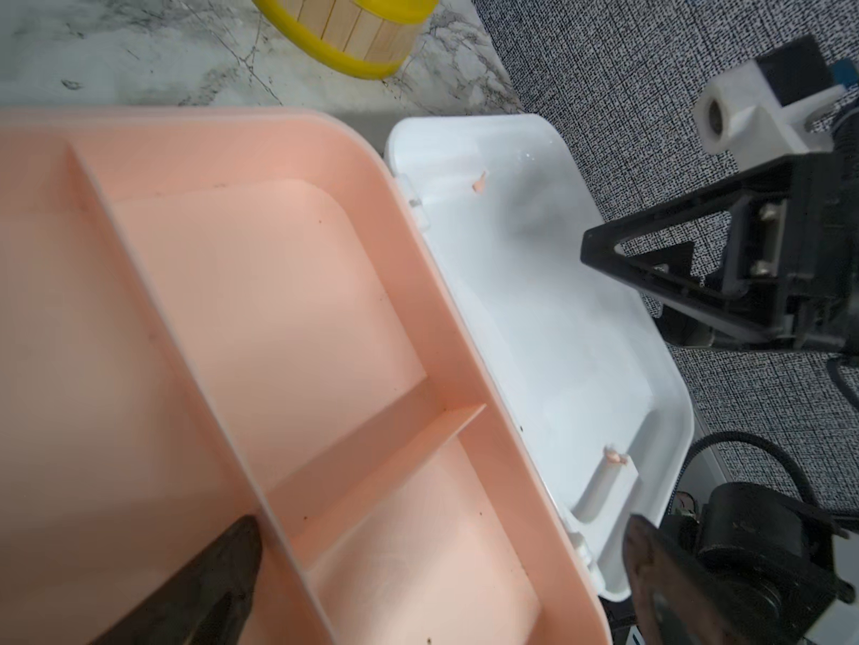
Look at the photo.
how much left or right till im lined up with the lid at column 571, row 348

8.2 centimeters to the right

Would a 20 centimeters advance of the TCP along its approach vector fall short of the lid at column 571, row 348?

no

